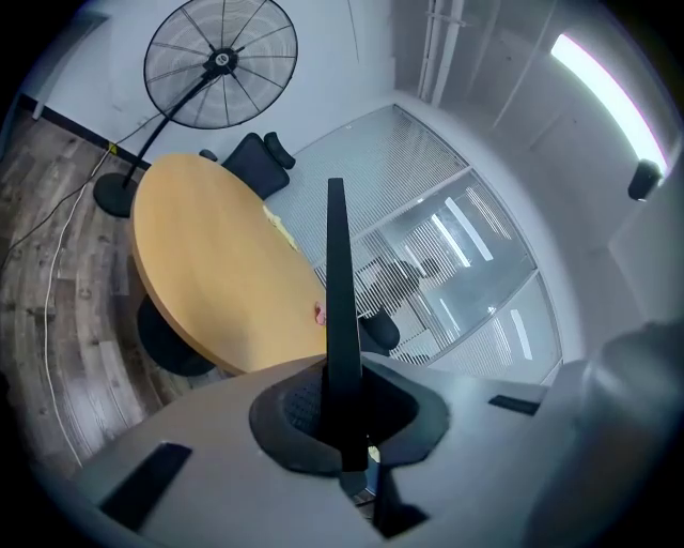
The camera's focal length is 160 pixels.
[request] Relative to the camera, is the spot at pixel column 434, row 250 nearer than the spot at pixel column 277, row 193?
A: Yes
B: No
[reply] A: Yes
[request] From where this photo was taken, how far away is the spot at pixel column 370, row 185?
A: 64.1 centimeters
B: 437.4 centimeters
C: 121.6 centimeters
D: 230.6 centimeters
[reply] C: 121.6 centimeters
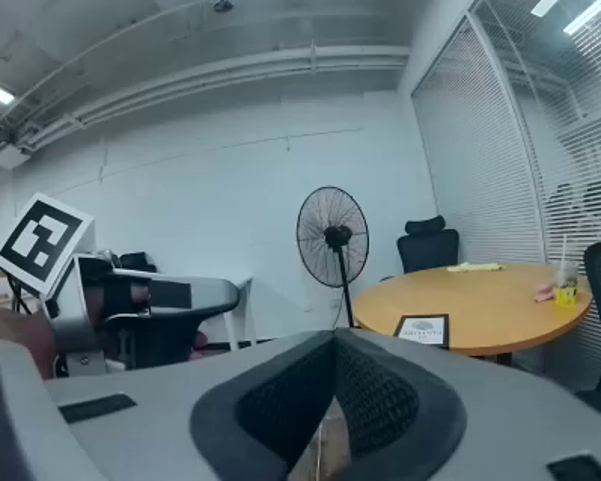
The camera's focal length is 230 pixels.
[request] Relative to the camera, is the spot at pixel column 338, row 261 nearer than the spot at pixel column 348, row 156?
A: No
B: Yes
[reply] B: Yes
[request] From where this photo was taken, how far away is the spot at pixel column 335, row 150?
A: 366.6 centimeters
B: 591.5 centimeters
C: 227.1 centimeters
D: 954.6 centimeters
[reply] C: 227.1 centimeters
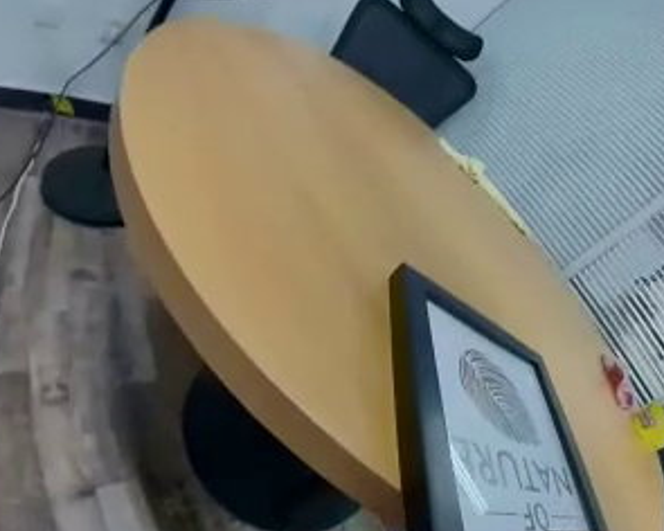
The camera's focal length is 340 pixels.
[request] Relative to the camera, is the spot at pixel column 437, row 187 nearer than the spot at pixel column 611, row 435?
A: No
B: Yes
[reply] A: No
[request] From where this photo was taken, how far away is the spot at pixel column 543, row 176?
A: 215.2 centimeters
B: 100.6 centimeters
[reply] B: 100.6 centimeters
